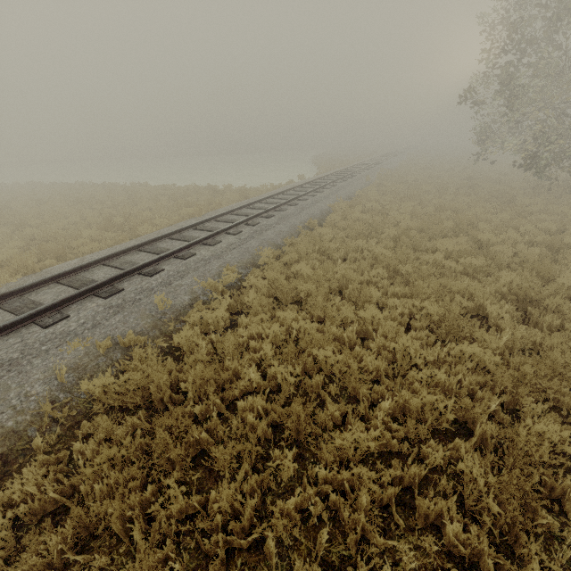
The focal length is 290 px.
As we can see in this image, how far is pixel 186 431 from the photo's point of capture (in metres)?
4.04

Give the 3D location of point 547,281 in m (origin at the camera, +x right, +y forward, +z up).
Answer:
(6.85, 7.46, 0.10)

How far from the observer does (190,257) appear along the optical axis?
8.48 metres

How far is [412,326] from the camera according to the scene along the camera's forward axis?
5.85 m

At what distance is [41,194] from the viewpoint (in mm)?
22109

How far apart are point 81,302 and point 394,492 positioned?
6854 mm

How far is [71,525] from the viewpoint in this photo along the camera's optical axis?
9.58ft

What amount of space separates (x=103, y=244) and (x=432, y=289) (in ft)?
37.1

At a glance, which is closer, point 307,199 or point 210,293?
point 210,293

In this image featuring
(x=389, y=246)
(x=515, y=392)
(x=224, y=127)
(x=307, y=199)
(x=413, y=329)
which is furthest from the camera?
(x=224, y=127)

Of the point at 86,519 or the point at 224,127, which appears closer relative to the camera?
the point at 86,519

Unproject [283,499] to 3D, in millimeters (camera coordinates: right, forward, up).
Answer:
(-26, 3387, -2535)

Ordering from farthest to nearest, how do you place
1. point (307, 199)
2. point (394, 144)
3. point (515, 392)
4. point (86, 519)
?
1. point (394, 144)
2. point (307, 199)
3. point (515, 392)
4. point (86, 519)

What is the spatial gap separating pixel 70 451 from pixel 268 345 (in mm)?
3202

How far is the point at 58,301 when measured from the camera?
5.97 metres

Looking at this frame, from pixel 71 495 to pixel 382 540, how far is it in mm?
3642

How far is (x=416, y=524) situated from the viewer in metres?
3.12

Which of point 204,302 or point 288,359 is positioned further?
point 204,302

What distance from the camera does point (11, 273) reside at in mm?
7988

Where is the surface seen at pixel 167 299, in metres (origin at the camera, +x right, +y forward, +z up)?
(-2.75, 6.63, -0.32)
